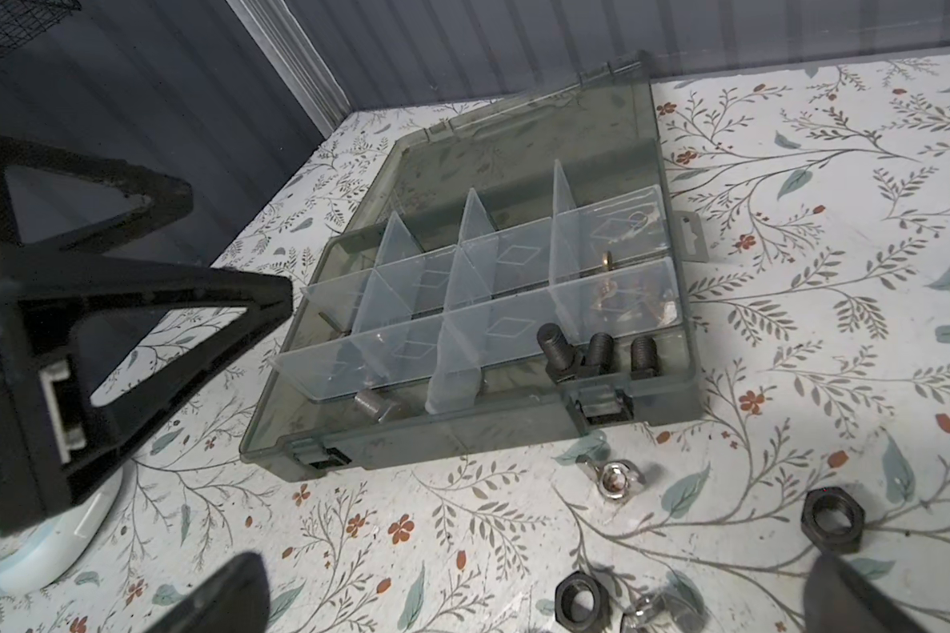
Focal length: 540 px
* **fingertip plane to the large dark nut at x=583, y=621 (cm):** 9.2
* **shift to point the fingers at the large dark nut at x=583, y=621 (cm; count right and down as positive):** (1.8, 15.2)
